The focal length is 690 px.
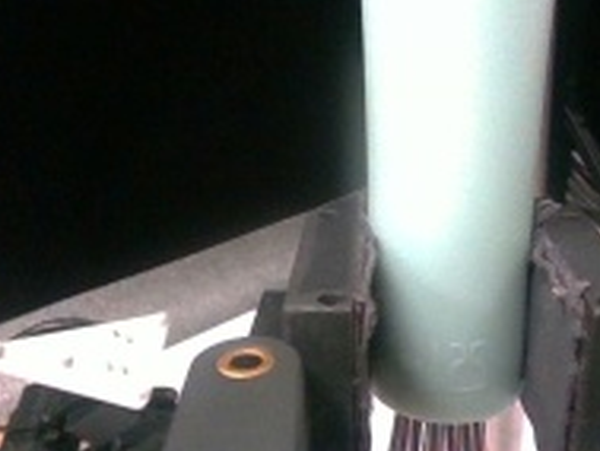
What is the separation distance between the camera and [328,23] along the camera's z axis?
1.366 metres

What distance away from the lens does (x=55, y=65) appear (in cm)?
116.2

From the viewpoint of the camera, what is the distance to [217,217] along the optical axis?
1.463 meters

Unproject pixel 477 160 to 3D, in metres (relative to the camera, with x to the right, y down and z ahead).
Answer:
(0.022, -0.008, 0.083)

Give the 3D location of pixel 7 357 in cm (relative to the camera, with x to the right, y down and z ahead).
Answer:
(-12.0, 5.4, 29.9)

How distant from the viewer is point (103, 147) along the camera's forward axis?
50.14 inches

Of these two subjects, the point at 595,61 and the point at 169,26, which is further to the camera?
the point at 595,61

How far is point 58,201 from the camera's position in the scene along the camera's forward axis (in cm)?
128.7

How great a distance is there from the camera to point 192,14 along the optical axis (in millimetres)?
1225

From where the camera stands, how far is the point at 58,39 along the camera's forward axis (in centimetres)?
114.7

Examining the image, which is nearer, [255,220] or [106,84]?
[106,84]

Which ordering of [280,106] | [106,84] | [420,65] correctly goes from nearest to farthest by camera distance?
[420,65]
[106,84]
[280,106]

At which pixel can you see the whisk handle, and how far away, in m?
[452,131], 0.082 m

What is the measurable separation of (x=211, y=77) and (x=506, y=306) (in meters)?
1.260

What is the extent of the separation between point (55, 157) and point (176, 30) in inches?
11.93

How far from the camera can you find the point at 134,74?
4.047 feet

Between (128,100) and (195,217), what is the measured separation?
29.1 cm
